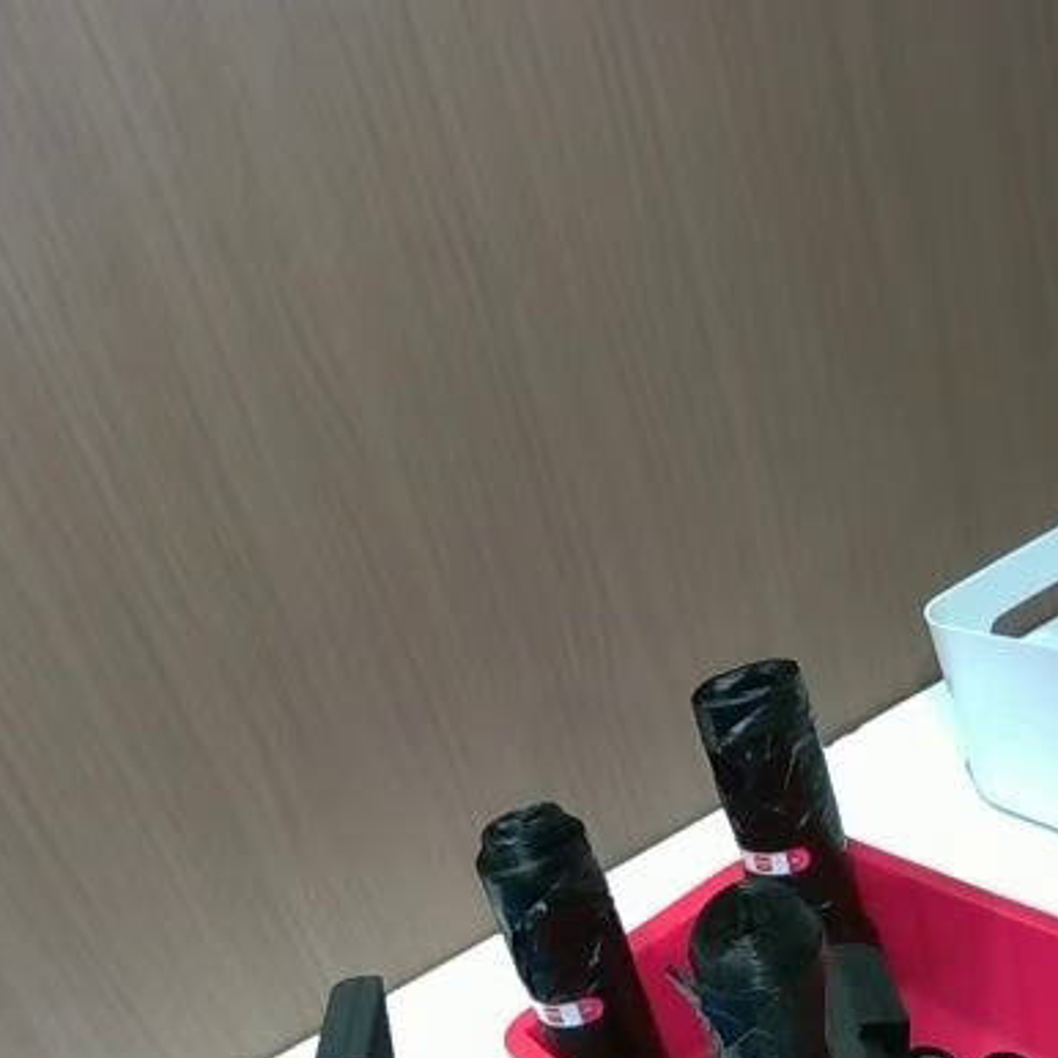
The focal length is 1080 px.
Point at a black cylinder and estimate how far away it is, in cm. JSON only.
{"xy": [538, 864], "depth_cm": 37.8}
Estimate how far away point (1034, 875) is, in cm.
53.4
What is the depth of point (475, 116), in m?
0.54
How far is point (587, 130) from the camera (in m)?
0.56
